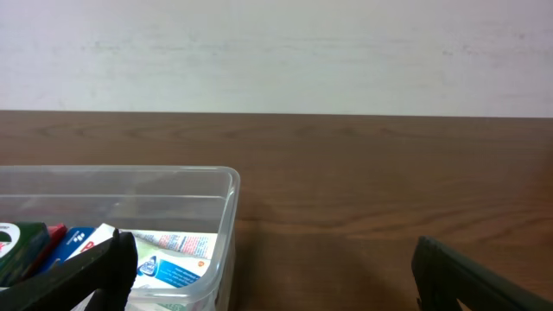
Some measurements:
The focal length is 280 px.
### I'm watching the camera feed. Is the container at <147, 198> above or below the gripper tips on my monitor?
In the image, the container at <147, 198> is above the gripper tips.

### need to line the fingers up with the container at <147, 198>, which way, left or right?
My answer: left.

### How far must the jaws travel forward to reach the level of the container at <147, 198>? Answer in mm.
Estimated 172mm.

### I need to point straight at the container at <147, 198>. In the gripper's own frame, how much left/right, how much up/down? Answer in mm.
The gripper should go 132mm left and 90mm down.

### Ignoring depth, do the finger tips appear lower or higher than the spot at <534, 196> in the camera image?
The finger tips are lower in the camera image.

